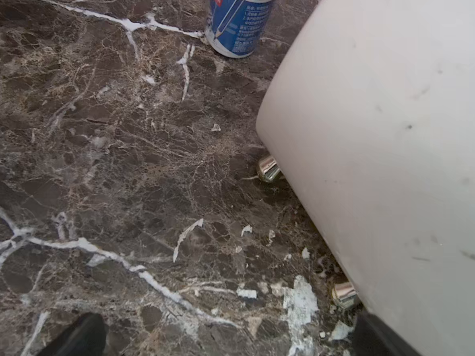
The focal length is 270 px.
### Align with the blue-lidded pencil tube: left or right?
right

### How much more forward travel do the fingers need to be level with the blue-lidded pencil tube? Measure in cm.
23.2

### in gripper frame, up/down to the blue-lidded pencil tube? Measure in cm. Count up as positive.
10.6

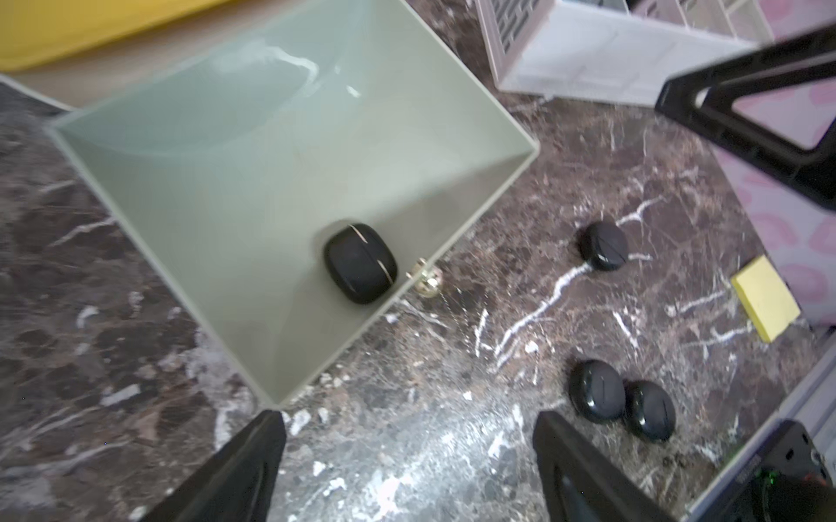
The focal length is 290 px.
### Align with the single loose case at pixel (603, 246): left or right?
right

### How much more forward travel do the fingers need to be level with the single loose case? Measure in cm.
19.9

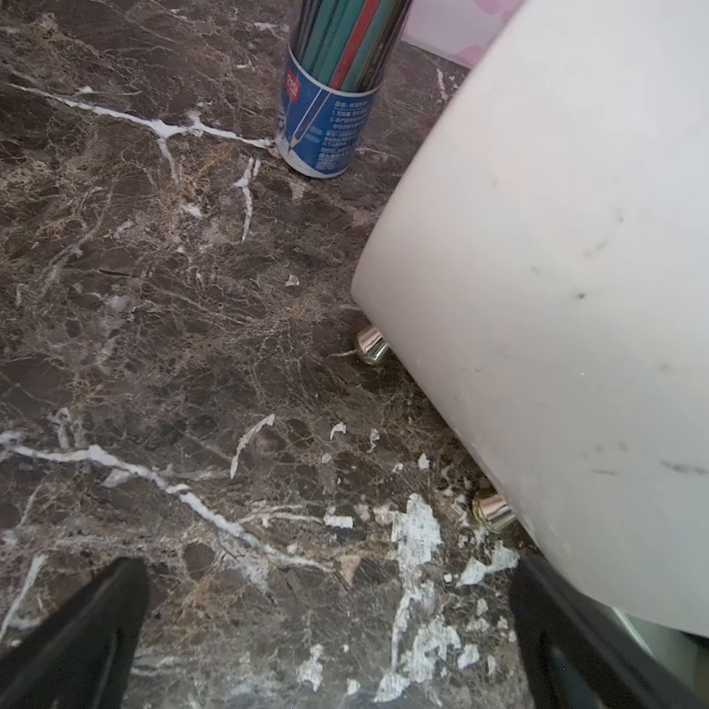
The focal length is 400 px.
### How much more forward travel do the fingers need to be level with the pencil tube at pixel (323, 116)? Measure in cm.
24.0

